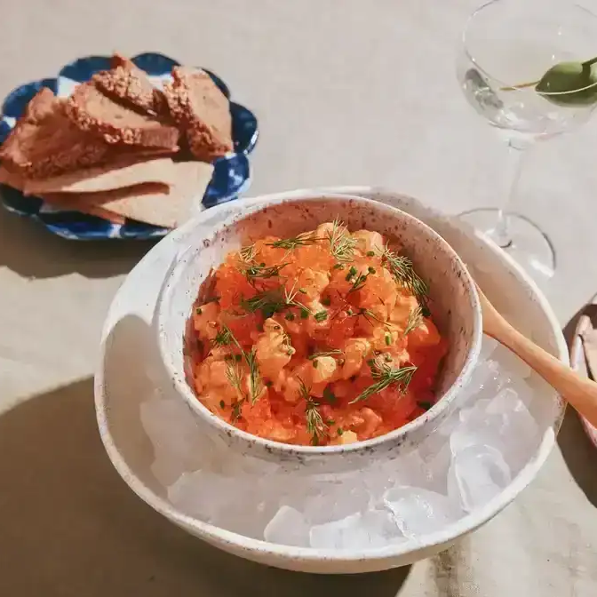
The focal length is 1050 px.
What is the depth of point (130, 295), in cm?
49.3
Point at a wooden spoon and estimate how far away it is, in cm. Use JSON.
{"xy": [579, 391], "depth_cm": 43.7}
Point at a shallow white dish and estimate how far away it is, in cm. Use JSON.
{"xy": [148, 376], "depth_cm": 47.9}
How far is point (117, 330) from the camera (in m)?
0.48
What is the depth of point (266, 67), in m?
0.72
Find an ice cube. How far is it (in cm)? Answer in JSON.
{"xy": [356, 531], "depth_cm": 42.8}
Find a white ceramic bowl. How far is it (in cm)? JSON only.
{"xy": [293, 223], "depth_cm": 48.4}
